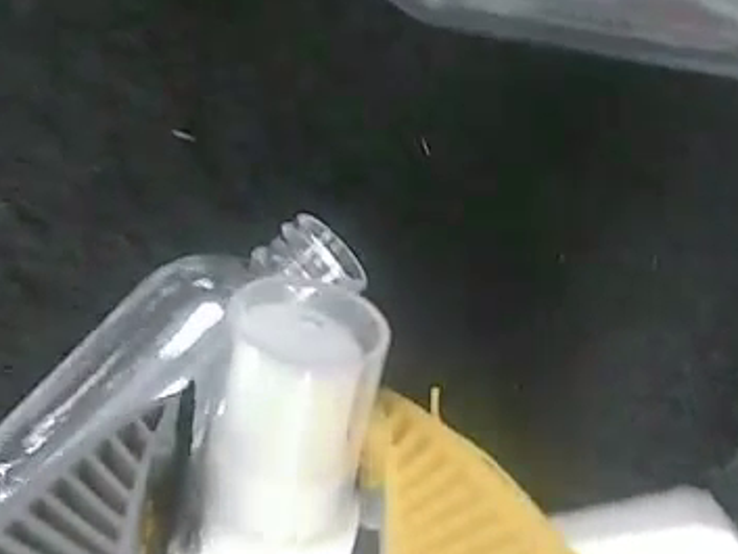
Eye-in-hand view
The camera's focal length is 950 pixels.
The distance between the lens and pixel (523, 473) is 23.8 centimetres.
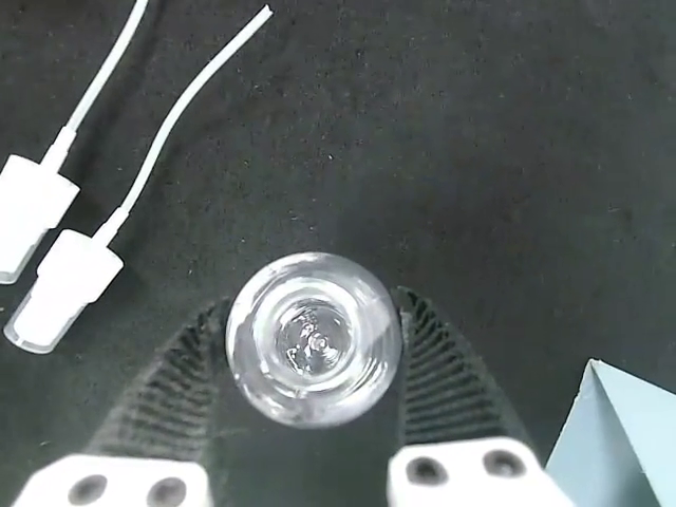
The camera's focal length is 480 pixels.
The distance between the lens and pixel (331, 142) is 19.4 centimetres.
